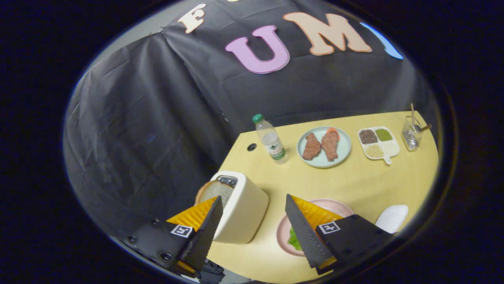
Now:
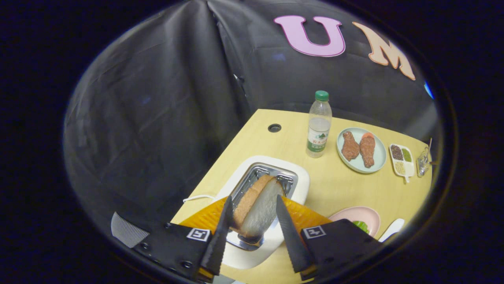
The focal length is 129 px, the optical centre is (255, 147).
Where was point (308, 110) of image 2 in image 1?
[281, 123]
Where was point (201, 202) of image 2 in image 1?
hidden
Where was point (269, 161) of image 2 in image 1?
[226, 173]
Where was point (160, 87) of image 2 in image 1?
[158, 133]
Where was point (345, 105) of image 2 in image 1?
[311, 106]
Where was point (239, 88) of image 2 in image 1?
[223, 120]
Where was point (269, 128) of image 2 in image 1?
[248, 148]
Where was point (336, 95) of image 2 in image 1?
[300, 100]
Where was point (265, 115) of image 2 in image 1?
[245, 138]
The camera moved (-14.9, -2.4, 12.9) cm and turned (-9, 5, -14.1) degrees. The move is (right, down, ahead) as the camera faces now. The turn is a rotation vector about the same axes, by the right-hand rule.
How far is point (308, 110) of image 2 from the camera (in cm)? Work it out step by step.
Match in image 1: (281, 123)
Lens distortion: too large to triangulate
Depth by eye ≈ 67.8 cm
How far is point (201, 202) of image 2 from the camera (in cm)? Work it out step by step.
Match in image 1: hidden, so can't triangulate
Depth by eye ≈ 35.7 cm
